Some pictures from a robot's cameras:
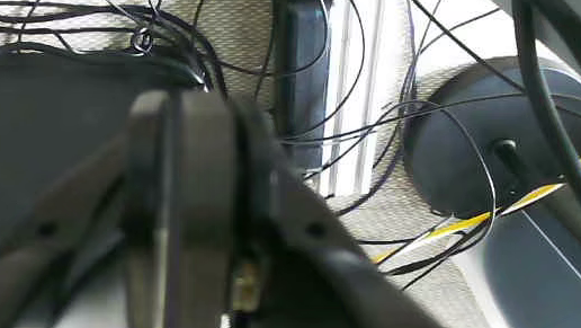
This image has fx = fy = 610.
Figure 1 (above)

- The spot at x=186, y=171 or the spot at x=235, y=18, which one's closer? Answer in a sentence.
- Between the spot at x=235, y=18 and the spot at x=186, y=171, the one closer to the camera is the spot at x=186, y=171.
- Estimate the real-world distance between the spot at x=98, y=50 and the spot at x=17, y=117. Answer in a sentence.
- In the real scene, the spot at x=98, y=50 and the spot at x=17, y=117 are separated by 6.2 inches, point to point.
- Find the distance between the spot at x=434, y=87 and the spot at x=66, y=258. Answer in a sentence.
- The distance from the spot at x=434, y=87 to the spot at x=66, y=258 is 27.6 inches.
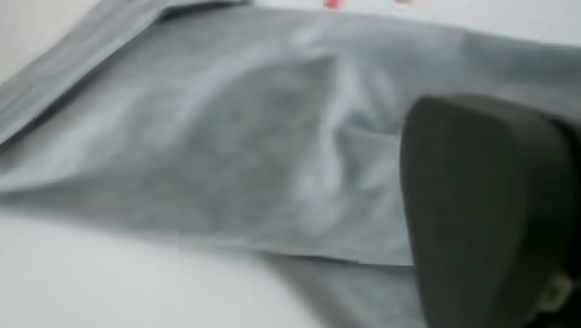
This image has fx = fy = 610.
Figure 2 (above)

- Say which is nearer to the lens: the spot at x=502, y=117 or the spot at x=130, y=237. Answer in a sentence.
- Measured from the camera, the closer of the spot at x=502, y=117 and the spot at x=130, y=237 is the spot at x=502, y=117.
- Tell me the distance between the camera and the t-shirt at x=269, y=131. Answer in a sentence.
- The distance between the lens and the t-shirt at x=269, y=131 is 13.3 inches.
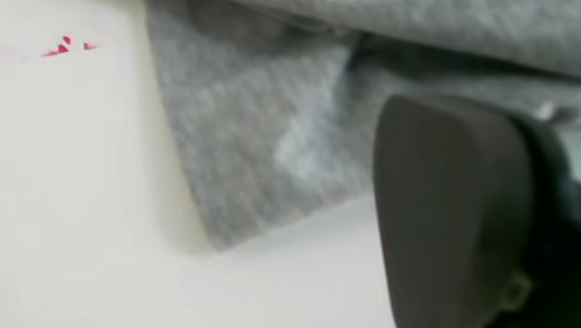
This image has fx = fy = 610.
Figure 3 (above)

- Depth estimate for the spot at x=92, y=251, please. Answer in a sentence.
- The distance from the camera to the spot at x=92, y=251 is 9.0 inches.
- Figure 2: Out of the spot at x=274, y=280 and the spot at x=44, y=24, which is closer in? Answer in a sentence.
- Between the spot at x=274, y=280 and the spot at x=44, y=24, the one that comes first in depth is the spot at x=274, y=280.
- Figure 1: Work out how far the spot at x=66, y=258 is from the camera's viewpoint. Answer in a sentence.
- Relative to the camera, the spot at x=66, y=258 sits at a depth of 3.2 inches.
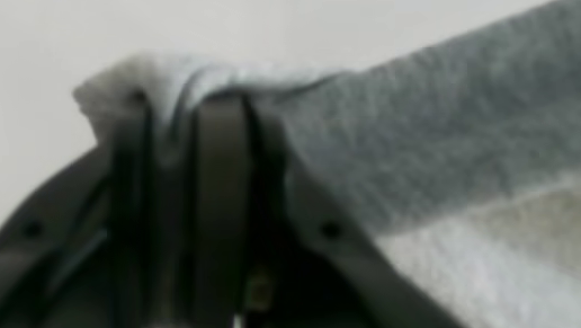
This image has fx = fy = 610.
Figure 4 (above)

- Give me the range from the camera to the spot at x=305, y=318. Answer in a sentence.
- Judging by eye, the spot at x=305, y=318 is 3.5 inches from the camera.
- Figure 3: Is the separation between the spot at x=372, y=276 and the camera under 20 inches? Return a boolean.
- True
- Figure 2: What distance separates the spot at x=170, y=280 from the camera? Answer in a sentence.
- Measured from the camera, the spot at x=170, y=280 is 12.7 inches away.
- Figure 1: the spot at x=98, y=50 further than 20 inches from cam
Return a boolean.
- True
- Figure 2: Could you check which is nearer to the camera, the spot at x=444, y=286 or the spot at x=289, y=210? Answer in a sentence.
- Comparing how far the spot at x=444, y=286 and the spot at x=289, y=210 are from the camera, the nearer is the spot at x=444, y=286.
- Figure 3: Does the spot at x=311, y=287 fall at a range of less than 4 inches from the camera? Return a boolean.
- False
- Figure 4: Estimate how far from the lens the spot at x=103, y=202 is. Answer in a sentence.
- The camera depth at the spot at x=103, y=202 is 3.5 inches.
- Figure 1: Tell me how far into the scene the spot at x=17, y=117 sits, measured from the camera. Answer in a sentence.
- The spot at x=17, y=117 is at a depth of 20.5 inches.
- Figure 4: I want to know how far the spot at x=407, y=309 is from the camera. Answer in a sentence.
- The picture puts the spot at x=407, y=309 at a depth of 2.9 inches.
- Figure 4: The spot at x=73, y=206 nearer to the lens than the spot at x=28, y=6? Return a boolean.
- True
